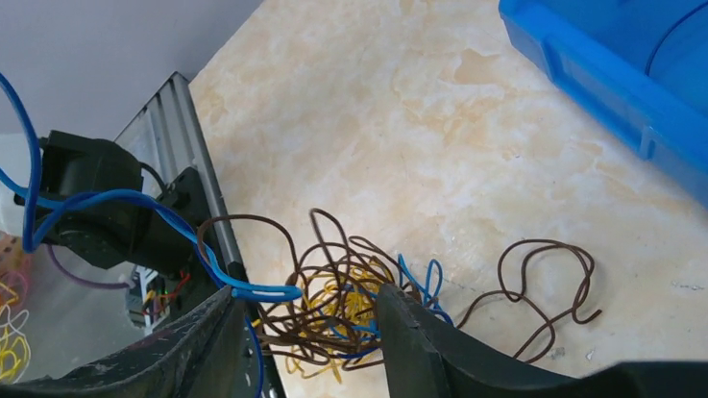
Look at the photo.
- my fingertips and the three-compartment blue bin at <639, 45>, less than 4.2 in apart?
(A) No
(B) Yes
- (A)
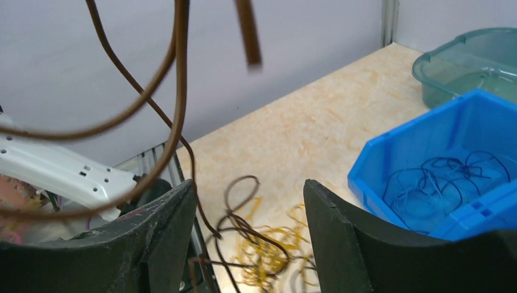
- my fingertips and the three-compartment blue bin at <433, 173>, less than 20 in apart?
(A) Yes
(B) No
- (A)
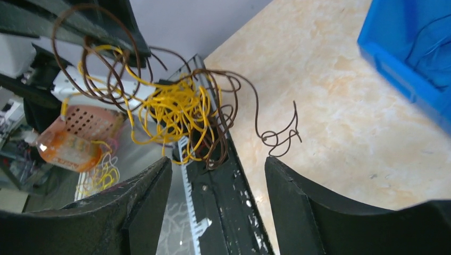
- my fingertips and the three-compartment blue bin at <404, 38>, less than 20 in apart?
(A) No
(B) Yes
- (B)
